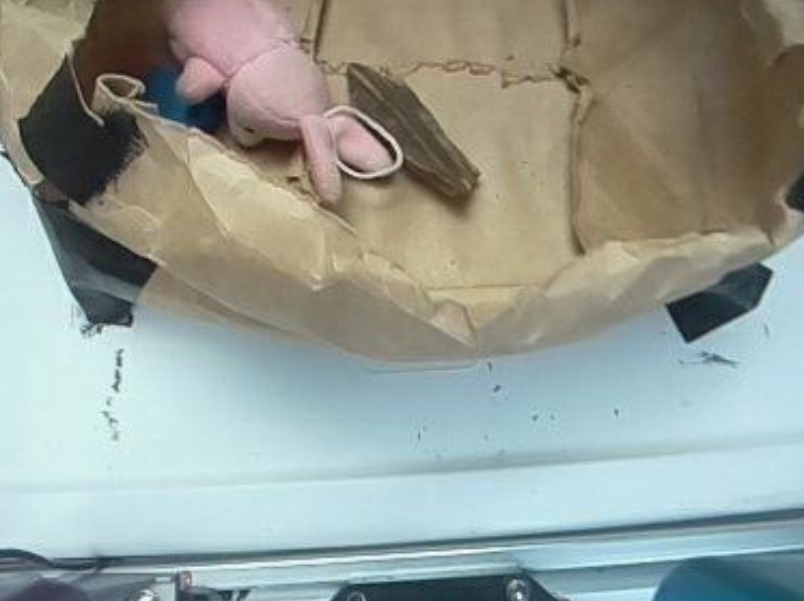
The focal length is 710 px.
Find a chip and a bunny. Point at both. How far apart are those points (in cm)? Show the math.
Chip: at (417, 132), depth ~ 27.3 cm
Bunny: at (266, 76), depth ~ 25.2 cm
Difference in the image plane ~ 5.7 cm
Depth difference = 27.3 - 25.2 = 2.1 cm
Straight-line distance = sqrt(difference in the image plane**2 + depth difference**2) = sqrt(5.7**2 + 2.1**2) = 6.1 cm
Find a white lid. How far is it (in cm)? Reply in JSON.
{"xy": [412, 434], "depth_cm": 28.1}
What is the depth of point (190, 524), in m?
0.282
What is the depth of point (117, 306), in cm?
28.1
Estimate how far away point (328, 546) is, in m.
0.280
